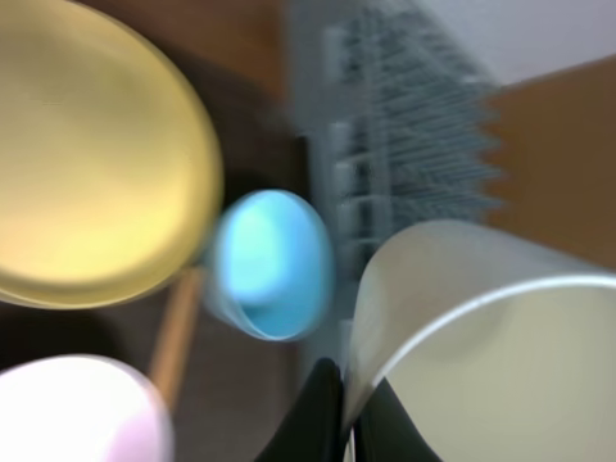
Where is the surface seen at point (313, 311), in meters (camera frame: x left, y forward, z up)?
(-0.006, 0.358, -0.069)

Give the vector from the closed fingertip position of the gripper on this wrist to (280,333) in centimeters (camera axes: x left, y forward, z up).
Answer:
(2.8, 24.0, -4.7)

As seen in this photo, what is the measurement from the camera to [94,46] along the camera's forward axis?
282mm

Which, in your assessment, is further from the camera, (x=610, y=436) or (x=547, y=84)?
(x=547, y=84)

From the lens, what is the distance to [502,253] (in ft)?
0.308

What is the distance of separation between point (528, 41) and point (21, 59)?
2.449 feet

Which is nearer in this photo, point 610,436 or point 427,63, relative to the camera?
point 610,436

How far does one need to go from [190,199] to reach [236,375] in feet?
0.495

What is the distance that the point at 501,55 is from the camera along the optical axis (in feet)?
2.418

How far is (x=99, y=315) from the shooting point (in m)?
0.276

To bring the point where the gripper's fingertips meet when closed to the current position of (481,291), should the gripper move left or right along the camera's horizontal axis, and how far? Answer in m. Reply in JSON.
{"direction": "right", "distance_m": 0.026}

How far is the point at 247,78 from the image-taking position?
395 millimetres

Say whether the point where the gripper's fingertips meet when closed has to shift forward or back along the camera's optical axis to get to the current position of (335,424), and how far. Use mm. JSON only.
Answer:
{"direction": "back", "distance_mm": 28}

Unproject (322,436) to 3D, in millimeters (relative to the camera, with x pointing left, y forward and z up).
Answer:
(-2, 62, -31)

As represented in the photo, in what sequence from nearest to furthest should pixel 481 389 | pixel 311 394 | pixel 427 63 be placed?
pixel 311 394
pixel 481 389
pixel 427 63

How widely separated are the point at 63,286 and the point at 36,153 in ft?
0.265

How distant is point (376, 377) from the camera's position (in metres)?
0.072

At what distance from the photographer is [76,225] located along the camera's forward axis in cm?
27.0

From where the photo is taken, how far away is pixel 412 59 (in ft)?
1.772

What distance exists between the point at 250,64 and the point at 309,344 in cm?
27.6

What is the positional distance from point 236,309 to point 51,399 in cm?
11.8

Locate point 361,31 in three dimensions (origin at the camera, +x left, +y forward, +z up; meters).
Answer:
(-0.051, 0.392, 0.190)

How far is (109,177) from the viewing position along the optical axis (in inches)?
11.35

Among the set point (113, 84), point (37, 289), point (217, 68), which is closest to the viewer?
point (37, 289)

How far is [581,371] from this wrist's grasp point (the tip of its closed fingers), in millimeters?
86

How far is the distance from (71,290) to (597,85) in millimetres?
905

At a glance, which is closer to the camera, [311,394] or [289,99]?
[311,394]
